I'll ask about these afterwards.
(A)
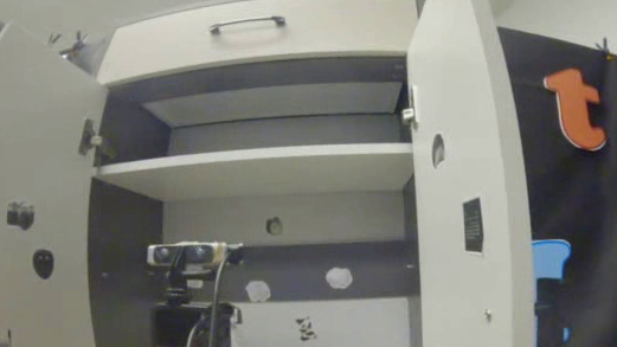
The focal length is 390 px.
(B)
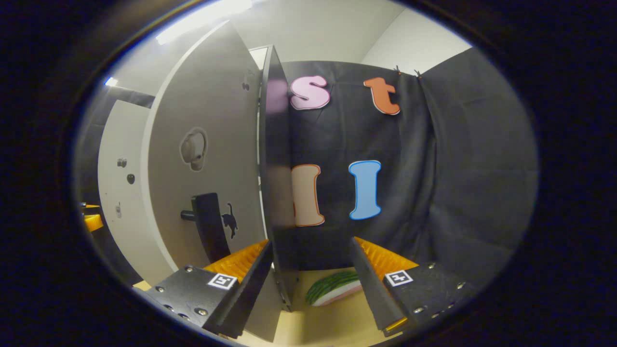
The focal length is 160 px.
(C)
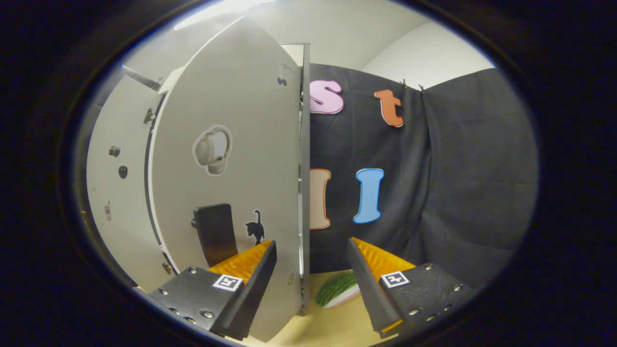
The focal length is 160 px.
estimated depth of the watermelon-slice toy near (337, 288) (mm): 457
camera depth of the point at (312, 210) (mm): 684
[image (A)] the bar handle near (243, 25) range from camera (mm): 553
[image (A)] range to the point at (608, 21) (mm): 1081
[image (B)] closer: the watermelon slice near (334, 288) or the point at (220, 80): point at (220, 80)
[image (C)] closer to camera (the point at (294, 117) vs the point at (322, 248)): point at (294, 117)
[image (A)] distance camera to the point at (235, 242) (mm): 740
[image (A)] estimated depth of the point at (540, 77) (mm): 872
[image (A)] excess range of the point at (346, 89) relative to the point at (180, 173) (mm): 95
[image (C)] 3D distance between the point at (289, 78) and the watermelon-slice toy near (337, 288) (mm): 785
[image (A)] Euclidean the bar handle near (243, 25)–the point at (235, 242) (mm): 457
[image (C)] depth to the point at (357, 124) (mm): 692
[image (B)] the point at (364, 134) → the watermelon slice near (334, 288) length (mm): 765
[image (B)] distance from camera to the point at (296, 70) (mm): 643
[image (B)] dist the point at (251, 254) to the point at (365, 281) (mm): 97
